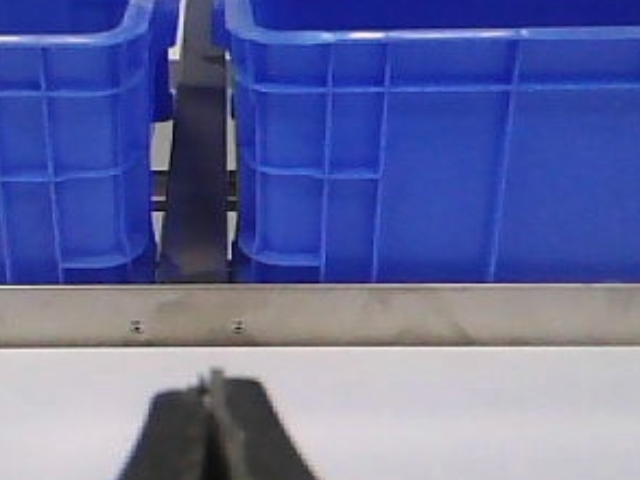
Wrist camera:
the point at [138, 271] distance from viewpoint - 59.5 cm
3D dist the point at [125, 44] to the point at [586, 341] - 29.6 cm
depth to the point at [394, 108] - 54.7 cm
dist the point at [138, 271] to the point at [36, 9] - 31.4 cm
the point at [437, 465] depth value - 50.0 cm
